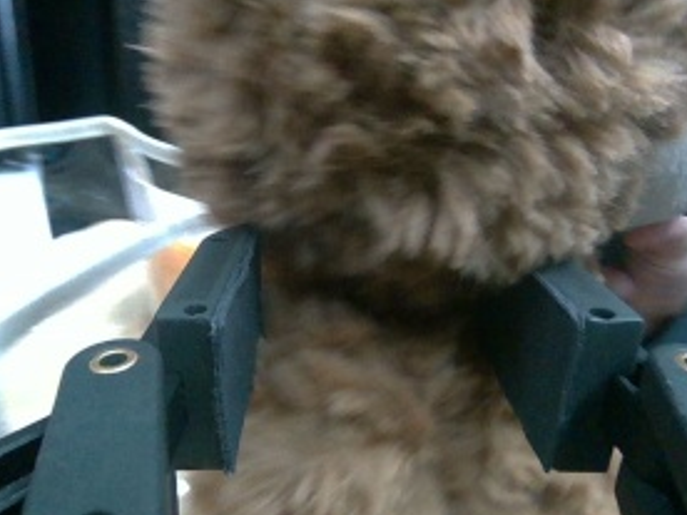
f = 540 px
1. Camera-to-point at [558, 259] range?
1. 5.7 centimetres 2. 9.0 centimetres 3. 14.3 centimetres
2
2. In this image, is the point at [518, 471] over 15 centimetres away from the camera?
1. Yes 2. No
2
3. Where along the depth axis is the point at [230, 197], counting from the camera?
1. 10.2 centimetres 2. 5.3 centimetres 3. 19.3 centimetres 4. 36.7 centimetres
1
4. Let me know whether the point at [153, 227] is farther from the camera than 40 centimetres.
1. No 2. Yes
1
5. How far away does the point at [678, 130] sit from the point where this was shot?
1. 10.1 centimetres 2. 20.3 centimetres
1
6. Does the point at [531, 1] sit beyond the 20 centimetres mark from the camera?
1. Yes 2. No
2
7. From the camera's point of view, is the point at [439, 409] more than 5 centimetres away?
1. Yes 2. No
1
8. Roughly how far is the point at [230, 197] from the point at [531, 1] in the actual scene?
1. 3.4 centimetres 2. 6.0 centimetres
2
